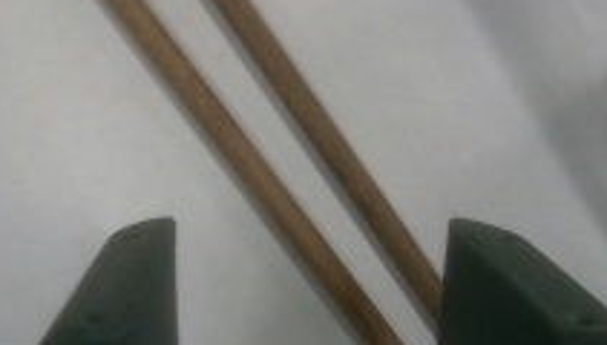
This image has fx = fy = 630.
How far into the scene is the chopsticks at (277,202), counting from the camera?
0.139 m
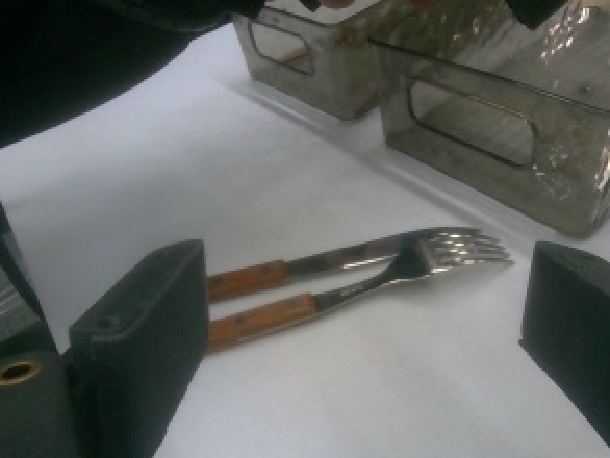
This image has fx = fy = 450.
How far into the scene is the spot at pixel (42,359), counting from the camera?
0.066 m
